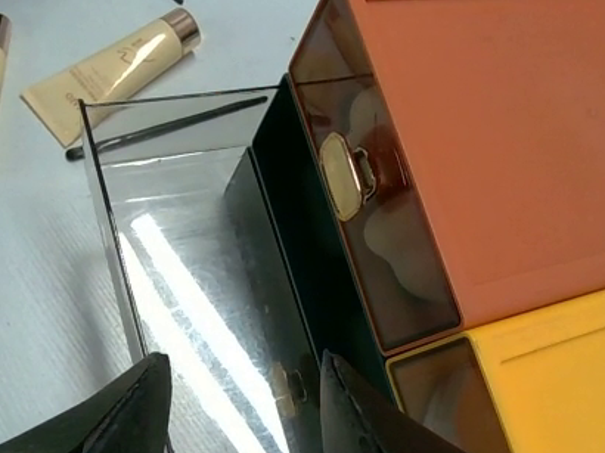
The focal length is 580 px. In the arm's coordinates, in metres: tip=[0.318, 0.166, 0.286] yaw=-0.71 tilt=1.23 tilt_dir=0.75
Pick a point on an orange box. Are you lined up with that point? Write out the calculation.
Orange box: pixel (526, 129)
Going straight down, the gripper lands at: (138, 447)
Gap right in the image ≈ 0.137 m
Gap up in the image ≈ 0.126 m
Image right, in the arm's axes = (cos(yaw), sin(yaw)) = (cos(-0.71), sin(-0.71)) = (0.758, -0.652)
Image up, in the arm's axes = (-sin(yaw), cos(yaw)) = (0.652, 0.758)
Move = gap right × image right + gap up × image up = 0.137 × (0.758, -0.652) + 0.126 × (0.652, 0.758) = (0.186, 0.006) m
New position = tip + move = (0.318, 0.166) + (0.186, 0.006) = (0.504, 0.172) m
Distance to move = √(0.186² + 0.006²) = 0.186 m
Lined up (within 0.02 m)? 0.186 ≥ 0.02, so no
